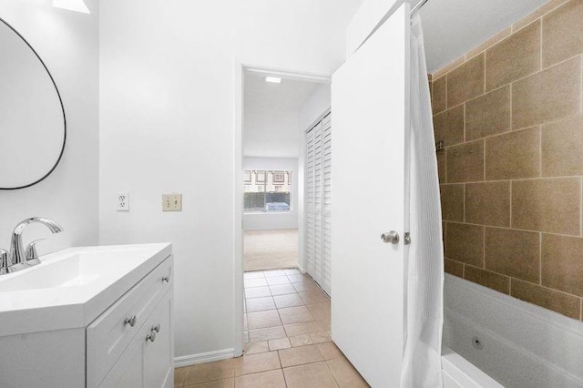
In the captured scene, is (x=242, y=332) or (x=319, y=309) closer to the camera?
(x=242, y=332)

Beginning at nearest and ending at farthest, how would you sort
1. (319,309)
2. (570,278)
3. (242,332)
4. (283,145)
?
(570,278) < (242,332) < (319,309) < (283,145)

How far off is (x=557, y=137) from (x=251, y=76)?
2497mm

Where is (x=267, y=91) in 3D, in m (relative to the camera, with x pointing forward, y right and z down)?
(3.00, -0.31, -1.32)

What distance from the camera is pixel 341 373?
146cm

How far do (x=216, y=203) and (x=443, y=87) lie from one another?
195cm

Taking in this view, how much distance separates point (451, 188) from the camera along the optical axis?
1787 millimetres

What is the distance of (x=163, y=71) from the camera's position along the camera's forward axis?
4.93ft

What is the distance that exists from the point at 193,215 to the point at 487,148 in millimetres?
1991

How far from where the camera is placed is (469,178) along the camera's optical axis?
5.39 ft

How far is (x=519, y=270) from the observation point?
1.34 metres

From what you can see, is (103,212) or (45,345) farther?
(103,212)

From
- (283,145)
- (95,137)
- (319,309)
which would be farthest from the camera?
(283,145)

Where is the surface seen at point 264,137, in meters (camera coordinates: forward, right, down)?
(5.40, -0.62, -1.30)

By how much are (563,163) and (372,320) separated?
1265 millimetres

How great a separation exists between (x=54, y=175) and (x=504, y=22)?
2.58 meters

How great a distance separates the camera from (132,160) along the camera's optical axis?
1471 mm

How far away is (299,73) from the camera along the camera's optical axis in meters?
1.71

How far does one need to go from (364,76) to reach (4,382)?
68.1 inches

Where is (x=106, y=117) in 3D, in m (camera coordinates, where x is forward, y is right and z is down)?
(1.44, -1.14, -0.47)

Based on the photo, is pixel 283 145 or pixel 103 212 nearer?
pixel 103 212

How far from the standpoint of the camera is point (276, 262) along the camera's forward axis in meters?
3.90

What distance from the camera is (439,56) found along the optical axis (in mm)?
1768
